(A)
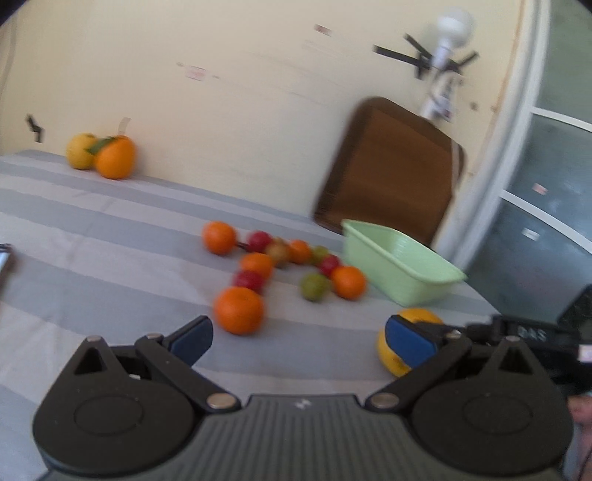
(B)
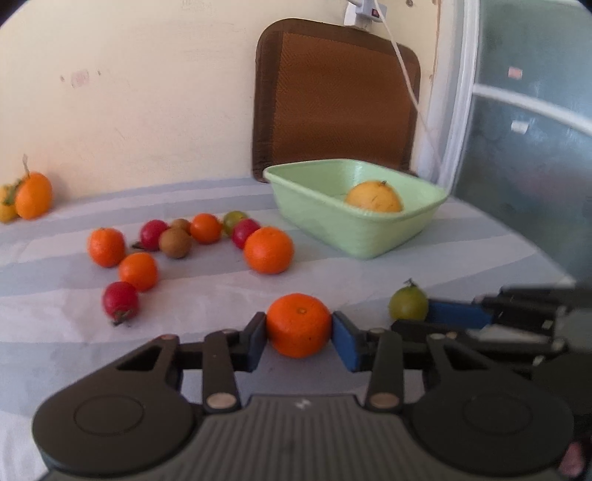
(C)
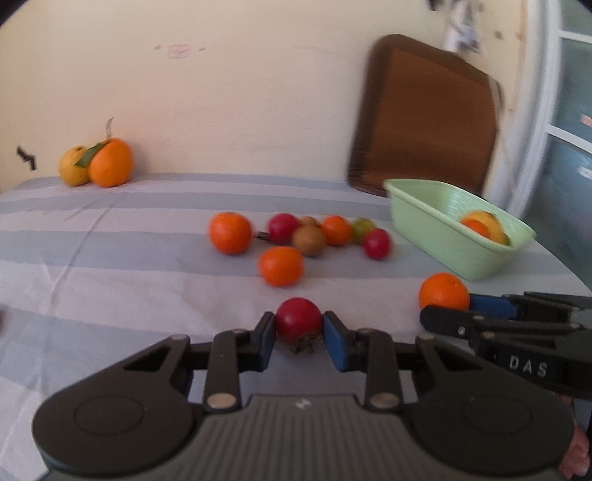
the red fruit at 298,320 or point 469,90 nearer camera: The red fruit at 298,320.
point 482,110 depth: 456 millimetres.
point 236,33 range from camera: 334 millimetres.
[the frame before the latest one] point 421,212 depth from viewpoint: 241 millimetres.
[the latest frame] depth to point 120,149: 338 millimetres.
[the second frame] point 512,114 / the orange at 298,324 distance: 598 millimetres.
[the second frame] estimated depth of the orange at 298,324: 135 millimetres.
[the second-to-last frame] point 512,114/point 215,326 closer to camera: Point 215,326.
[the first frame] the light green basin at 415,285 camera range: 316 millimetres.
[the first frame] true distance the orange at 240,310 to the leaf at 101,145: 404 millimetres.
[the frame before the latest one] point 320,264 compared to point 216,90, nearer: Point 320,264.
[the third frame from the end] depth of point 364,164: 569 millimetres.
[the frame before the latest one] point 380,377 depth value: 71 millimetres.
